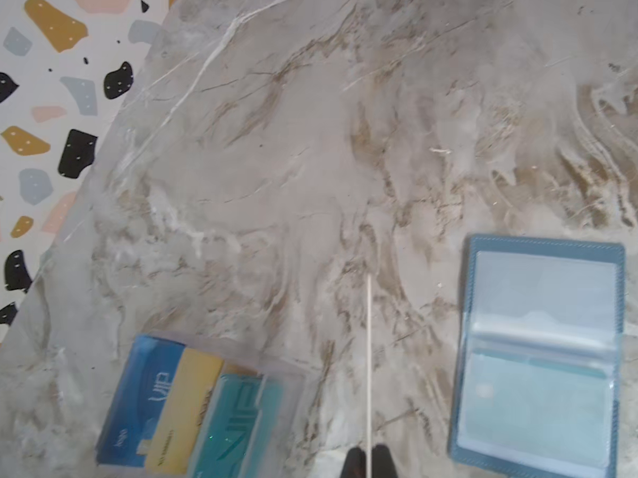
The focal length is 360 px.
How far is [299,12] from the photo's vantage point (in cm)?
40.8

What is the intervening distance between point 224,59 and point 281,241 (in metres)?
0.22

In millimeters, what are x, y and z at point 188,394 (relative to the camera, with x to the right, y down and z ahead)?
(-95, 110, 277)

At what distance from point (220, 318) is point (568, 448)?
0.30 metres

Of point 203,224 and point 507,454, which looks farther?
point 203,224

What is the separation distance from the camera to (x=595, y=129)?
0.26 meters

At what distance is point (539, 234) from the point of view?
254mm

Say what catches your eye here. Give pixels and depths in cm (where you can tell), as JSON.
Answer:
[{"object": "pale teal card", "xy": [534, 401], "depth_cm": 22.1}, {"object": "clear case", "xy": [265, 424]}]

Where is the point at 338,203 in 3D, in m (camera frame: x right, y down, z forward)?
(0.020, -0.029, 0.329)

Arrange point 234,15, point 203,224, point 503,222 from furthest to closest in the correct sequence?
point 234,15, point 203,224, point 503,222

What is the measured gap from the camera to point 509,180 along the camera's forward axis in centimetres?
27.3

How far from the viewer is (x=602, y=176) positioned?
24.6 centimetres

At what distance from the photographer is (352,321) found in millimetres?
296

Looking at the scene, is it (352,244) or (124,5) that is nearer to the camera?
(352,244)

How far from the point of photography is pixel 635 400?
0.669ft

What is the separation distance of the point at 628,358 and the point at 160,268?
0.41 m

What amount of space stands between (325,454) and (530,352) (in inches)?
6.78

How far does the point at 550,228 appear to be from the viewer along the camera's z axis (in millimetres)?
252
